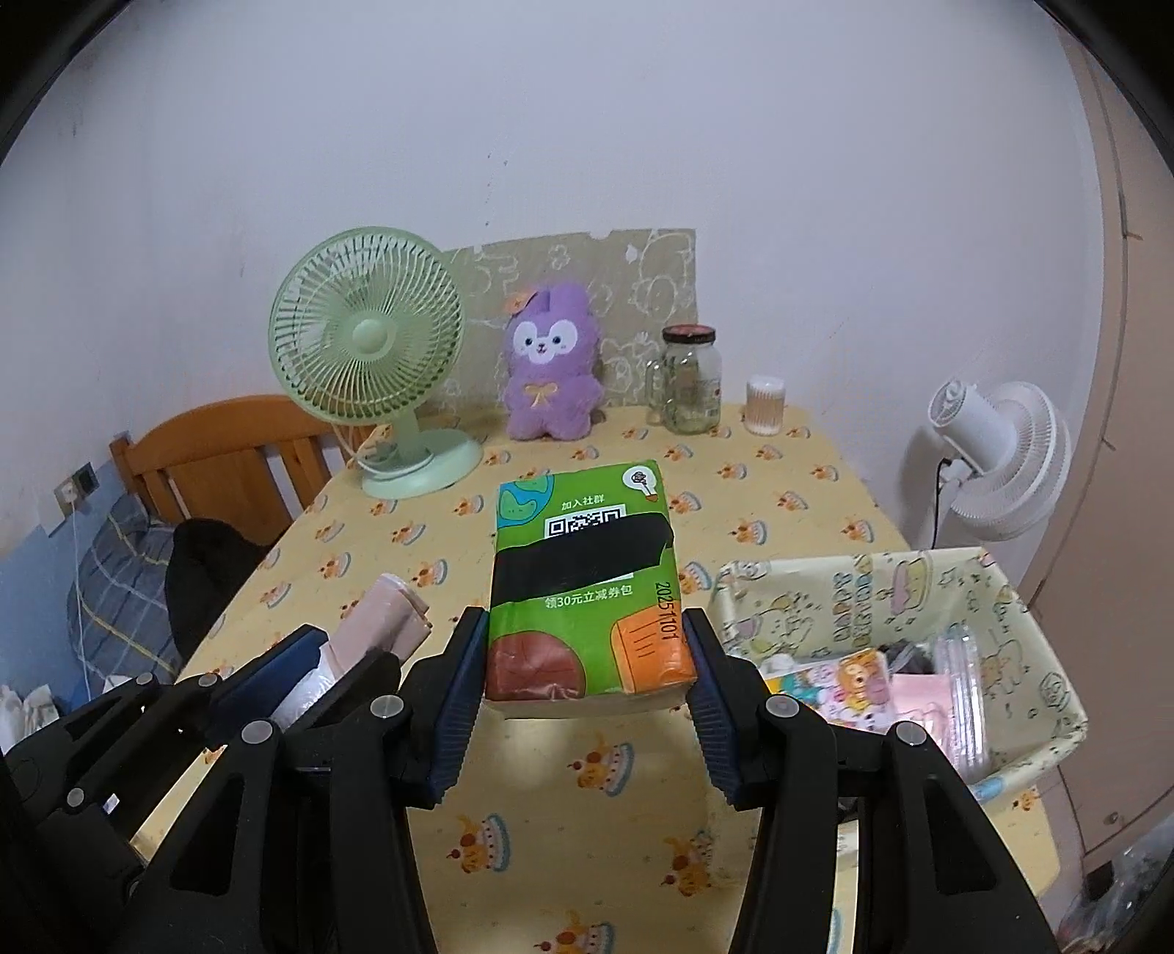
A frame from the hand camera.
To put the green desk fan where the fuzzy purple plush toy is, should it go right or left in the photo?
right

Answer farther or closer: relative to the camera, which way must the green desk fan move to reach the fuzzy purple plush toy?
farther

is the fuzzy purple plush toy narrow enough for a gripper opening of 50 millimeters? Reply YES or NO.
NO.

